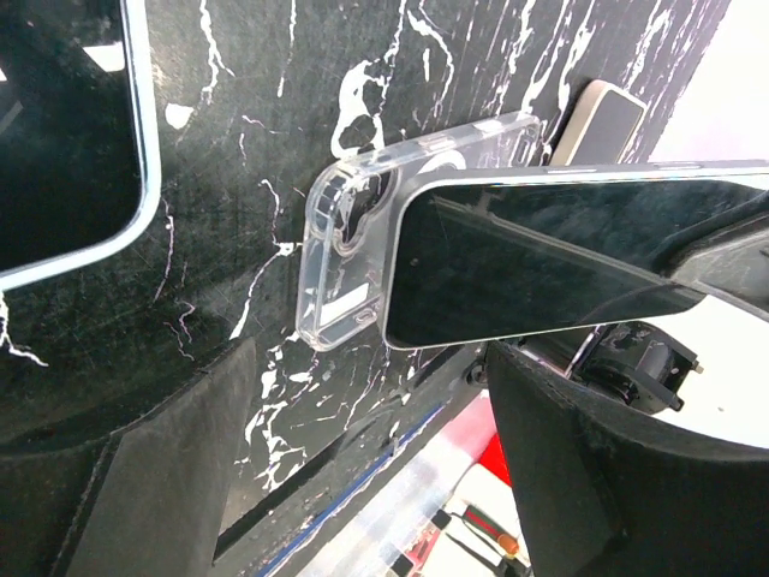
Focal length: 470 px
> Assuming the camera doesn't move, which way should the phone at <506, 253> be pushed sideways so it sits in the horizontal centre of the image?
left
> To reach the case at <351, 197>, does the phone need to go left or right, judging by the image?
left
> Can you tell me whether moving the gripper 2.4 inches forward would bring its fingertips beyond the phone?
Yes.
